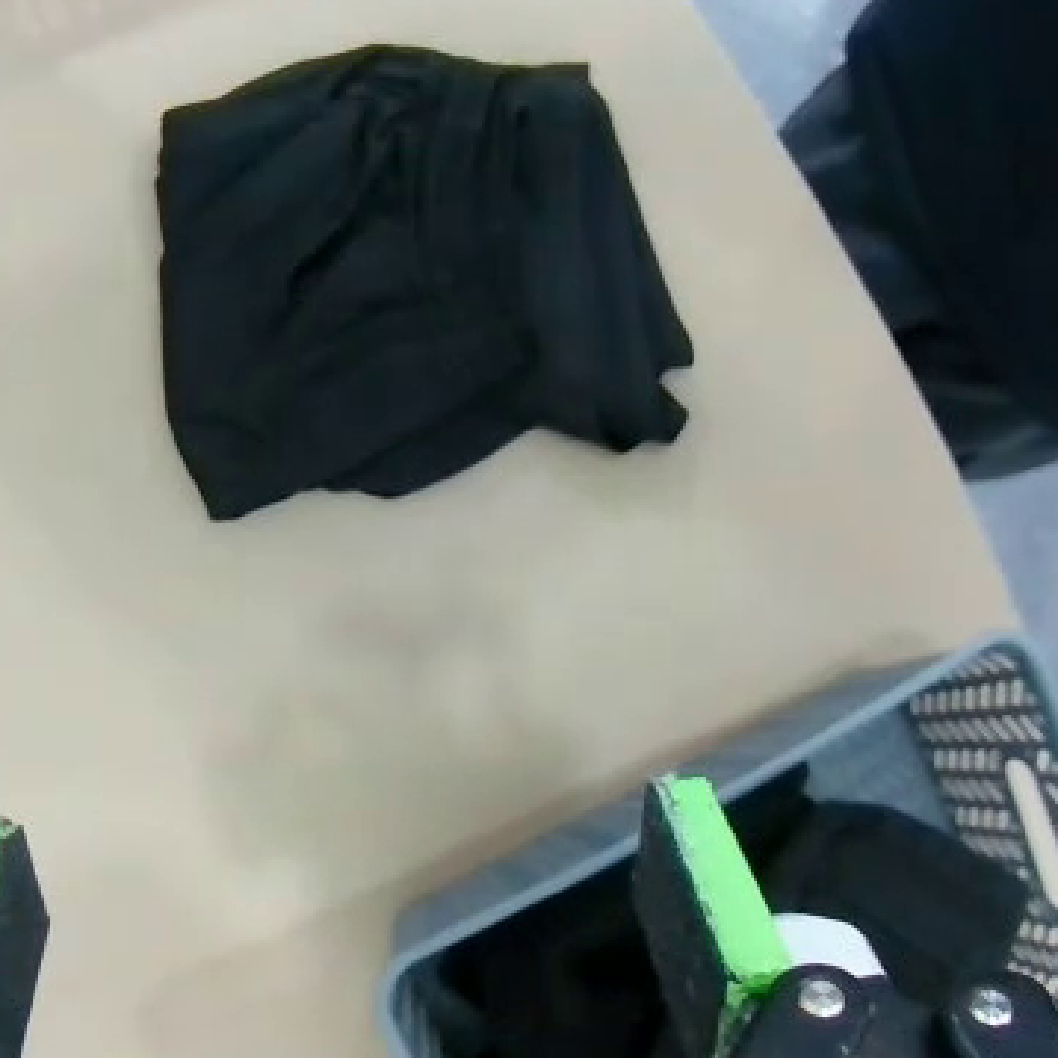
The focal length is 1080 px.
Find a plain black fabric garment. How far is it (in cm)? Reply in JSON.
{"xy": [409, 261], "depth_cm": 48.6}
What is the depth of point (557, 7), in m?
0.552
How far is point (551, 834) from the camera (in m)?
0.476
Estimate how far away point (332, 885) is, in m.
0.487
